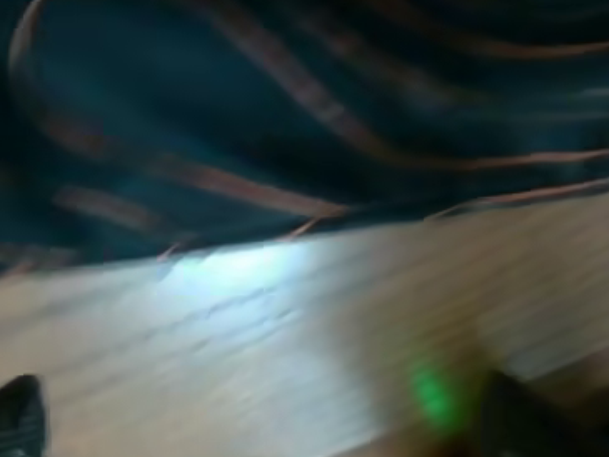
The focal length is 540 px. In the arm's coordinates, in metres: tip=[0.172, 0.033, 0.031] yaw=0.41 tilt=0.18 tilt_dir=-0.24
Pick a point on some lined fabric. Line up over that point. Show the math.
Lined fabric: pixel (47, 95)
Spot straight below the gripper: (232, 260)
Offset right in the picture ≈ -0.036 m
Offset up in the picture ≈ 0.044 m
Picture right, in the arm's axes = (cos(yaw), sin(yaw)) = (cos(0.41), sin(0.41)) = (0.917, 0.399)
Picture up, in the arm's axes = (-sin(yaw), cos(yaw)) = (-0.399, 0.917)
Move = offset right × picture right + offset up × picture up = -0.036 × (0.917, 0.399) + 0.044 × (-0.399, 0.917) = (-0.051, 0.026) m
Target = tip + move = (0.172, 0.033) + (-0.051, 0.026) = (0.121, 0.059) m
Length of the move = √((-0.051)² + 0.026²) = 0.057 m
Lined up to begin with (within 0.02 m)? 0.057 ≥ 0.02, so no
